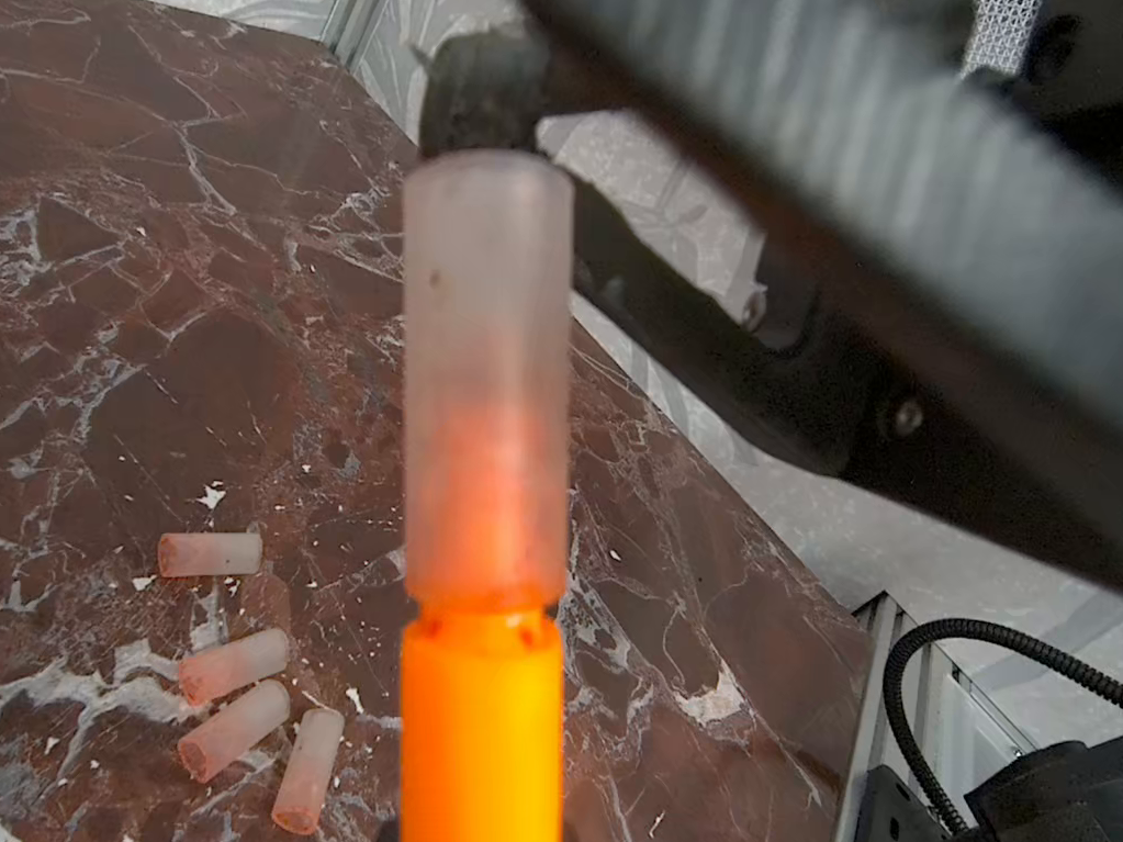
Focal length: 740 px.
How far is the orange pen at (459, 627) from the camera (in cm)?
6.5
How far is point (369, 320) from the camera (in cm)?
46.6
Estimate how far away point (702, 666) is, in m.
0.431
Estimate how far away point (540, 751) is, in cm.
6.4
